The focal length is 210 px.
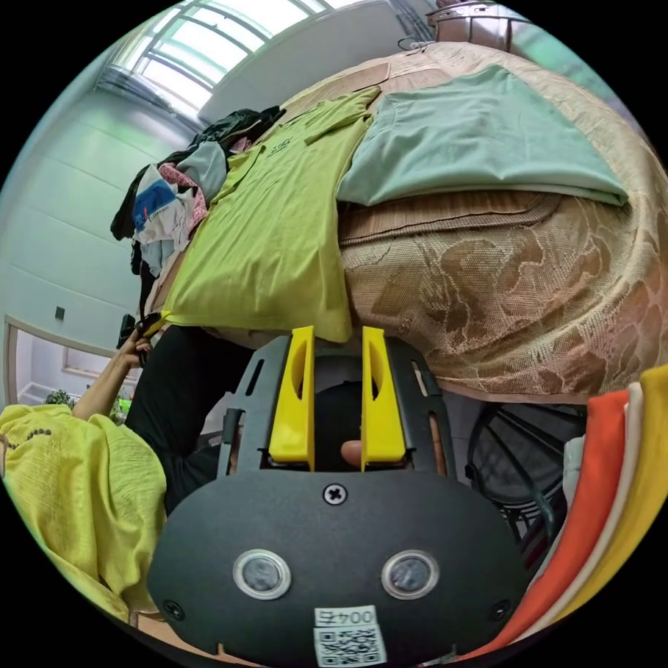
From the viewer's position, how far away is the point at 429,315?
0.629 feet

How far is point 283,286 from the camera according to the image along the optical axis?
258 mm

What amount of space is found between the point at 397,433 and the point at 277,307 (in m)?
0.251

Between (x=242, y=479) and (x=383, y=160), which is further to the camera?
(x=383, y=160)

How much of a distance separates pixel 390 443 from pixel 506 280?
0.549ft

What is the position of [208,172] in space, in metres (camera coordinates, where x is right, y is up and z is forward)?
(-0.579, 0.744, 0.665)

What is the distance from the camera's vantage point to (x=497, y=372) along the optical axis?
0.160 metres

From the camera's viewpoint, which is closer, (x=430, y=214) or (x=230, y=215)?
(x=430, y=214)

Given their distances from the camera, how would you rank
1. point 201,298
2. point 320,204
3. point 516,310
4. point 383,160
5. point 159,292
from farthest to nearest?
point 159,292, point 201,298, point 320,204, point 383,160, point 516,310

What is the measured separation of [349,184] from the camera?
0.651 ft

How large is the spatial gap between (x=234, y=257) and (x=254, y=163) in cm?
55.2

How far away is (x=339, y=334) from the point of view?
0.224 m

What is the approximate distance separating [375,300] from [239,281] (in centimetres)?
23.8

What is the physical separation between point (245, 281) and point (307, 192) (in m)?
0.177

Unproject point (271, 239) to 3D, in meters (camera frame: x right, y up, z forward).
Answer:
(-0.099, 0.149, 0.297)

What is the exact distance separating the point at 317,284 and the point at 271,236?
14.8 cm

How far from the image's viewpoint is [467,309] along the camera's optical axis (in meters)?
0.166

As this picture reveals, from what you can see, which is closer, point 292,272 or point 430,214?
point 430,214

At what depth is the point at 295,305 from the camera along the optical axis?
0.858 ft

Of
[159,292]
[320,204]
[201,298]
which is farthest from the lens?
[159,292]

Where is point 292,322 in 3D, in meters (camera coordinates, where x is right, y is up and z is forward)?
(-0.057, 0.017, 0.283)

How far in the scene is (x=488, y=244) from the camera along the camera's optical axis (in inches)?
5.37

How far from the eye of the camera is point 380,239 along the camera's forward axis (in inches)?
7.72
